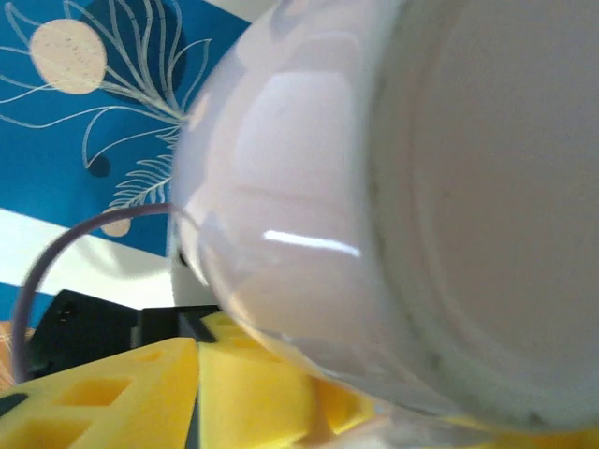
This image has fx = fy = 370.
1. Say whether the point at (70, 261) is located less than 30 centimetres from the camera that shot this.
no
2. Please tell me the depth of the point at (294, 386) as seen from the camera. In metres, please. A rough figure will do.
around 0.10 metres
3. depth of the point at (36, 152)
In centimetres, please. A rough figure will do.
around 56 centimetres
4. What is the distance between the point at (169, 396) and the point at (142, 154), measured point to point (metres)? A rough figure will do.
around 0.58 metres
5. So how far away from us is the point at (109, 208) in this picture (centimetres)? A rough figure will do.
around 60 centimetres
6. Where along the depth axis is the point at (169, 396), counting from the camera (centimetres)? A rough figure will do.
around 8 centimetres
